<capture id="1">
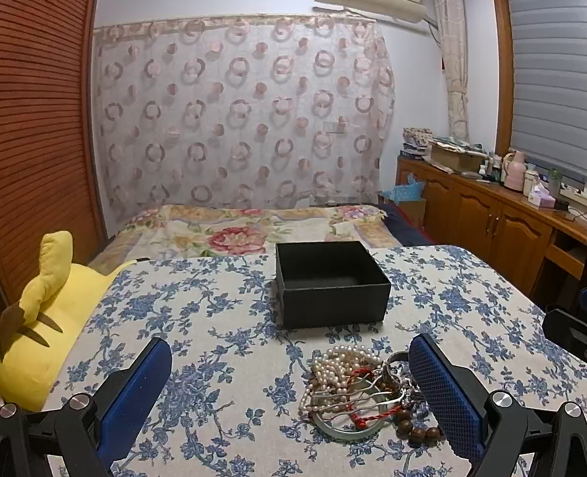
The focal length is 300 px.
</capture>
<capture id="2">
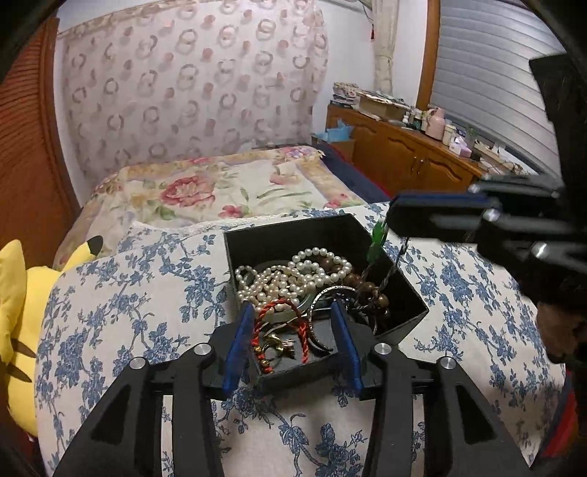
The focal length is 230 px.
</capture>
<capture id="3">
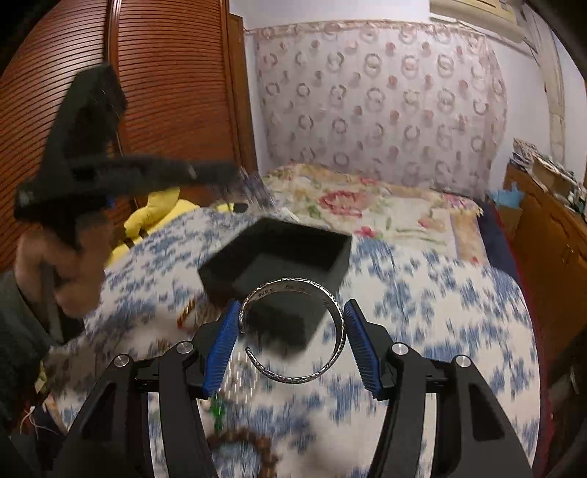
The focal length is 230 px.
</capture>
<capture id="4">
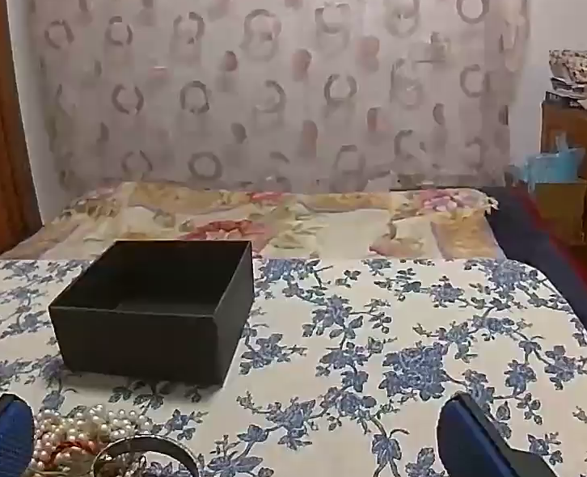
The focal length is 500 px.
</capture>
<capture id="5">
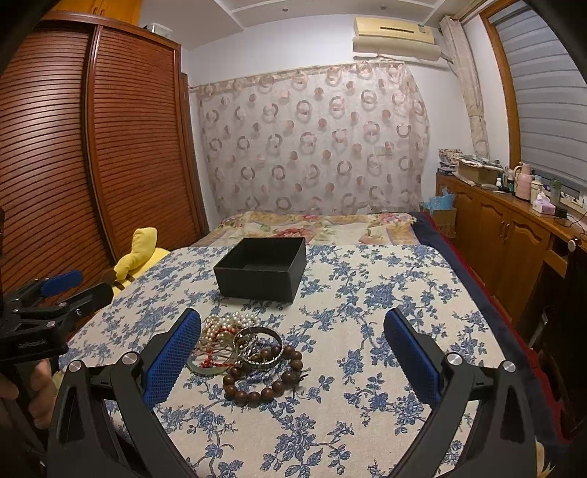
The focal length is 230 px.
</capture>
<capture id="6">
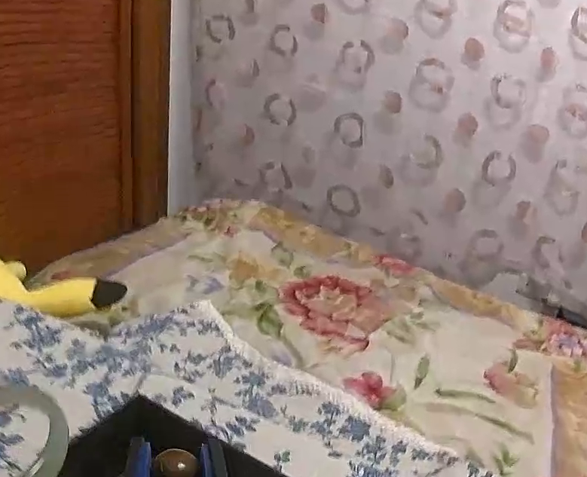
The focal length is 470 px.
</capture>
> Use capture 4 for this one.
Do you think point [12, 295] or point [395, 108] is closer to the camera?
point [12, 295]
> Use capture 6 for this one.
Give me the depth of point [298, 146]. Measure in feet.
6.9
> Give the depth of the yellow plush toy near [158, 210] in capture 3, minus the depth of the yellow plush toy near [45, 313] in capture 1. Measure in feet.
0.6
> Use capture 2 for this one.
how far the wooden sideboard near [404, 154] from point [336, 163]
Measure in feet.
1.8
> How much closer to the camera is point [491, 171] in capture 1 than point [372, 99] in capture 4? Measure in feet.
1.7
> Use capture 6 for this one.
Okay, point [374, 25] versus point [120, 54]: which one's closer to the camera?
point [120, 54]
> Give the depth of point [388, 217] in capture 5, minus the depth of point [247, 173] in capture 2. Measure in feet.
1.2
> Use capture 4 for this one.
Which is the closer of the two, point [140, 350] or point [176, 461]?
point [176, 461]
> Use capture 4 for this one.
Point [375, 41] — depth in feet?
6.7
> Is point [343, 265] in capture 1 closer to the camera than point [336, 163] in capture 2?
Yep.
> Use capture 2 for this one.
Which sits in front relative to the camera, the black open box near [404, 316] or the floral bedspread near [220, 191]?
black open box
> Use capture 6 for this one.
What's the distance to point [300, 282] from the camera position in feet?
3.8
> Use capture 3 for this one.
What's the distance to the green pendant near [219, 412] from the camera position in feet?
0.5
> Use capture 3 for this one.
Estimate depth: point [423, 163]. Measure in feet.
5.4
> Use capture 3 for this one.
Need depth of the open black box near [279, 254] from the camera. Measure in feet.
1.1
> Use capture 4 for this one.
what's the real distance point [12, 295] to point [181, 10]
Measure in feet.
6.3
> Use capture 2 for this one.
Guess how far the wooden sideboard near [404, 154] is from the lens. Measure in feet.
4.3
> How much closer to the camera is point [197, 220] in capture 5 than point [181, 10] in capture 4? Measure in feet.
1.7
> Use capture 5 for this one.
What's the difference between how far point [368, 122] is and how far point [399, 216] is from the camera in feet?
1.3
